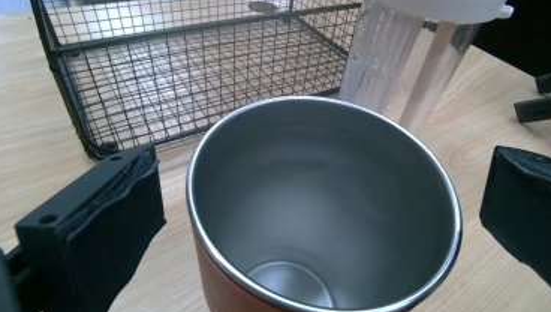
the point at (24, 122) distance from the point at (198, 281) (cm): 22.4
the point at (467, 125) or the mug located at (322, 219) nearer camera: mug located at (322, 219)
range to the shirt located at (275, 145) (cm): no shirt in this image
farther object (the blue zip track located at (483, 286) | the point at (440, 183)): can't see any blue zip track
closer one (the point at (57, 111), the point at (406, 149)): point at (406, 149)
